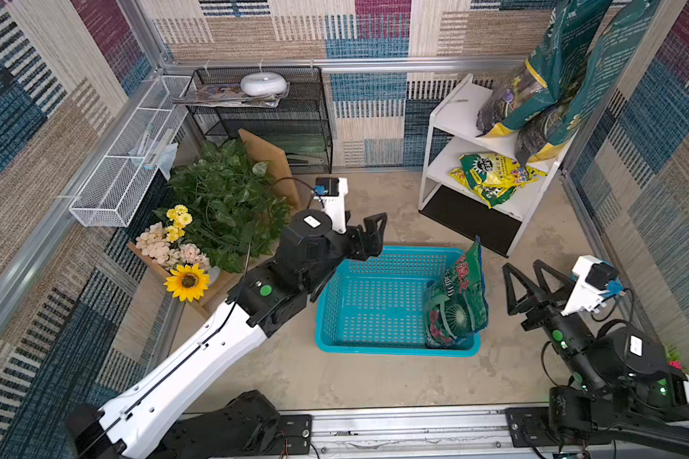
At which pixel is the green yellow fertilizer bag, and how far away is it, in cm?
(494, 178), 89.8 cm
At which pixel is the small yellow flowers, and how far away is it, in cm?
(180, 216), 71.3 cm
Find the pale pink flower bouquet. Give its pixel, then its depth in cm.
(154, 242), 75.8 cm
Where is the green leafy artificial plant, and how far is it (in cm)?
(228, 197), 82.7 cm
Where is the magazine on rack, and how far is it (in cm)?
(228, 94), 91.2 cm
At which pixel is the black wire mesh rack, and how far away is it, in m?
(298, 125), 1.128 m
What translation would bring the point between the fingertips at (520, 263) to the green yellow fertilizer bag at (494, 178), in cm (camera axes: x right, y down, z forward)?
4.2, -16.4, 27.6
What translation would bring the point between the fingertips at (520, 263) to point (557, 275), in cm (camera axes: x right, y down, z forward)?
5.8, 1.9, -1.0
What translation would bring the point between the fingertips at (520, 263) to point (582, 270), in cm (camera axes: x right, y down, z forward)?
5.1, -0.6, -9.8
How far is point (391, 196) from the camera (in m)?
1.16
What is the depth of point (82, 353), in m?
0.70
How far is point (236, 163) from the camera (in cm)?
87.7
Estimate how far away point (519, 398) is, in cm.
79.7
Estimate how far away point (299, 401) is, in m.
0.80
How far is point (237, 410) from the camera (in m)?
0.62
